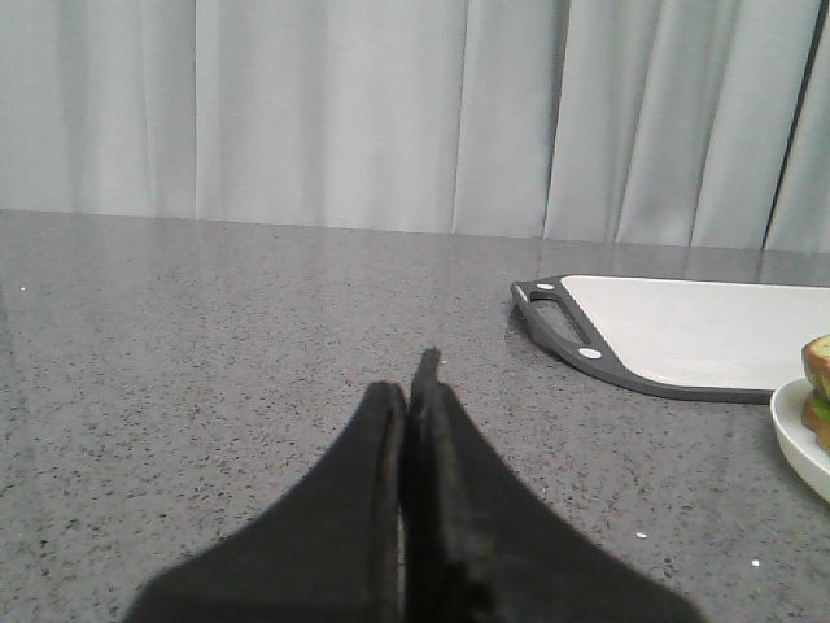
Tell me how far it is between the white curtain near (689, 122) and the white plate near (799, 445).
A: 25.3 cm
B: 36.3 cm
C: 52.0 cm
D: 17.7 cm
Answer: C: 52.0 cm
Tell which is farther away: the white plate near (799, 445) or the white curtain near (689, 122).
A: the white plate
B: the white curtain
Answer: B: the white curtain
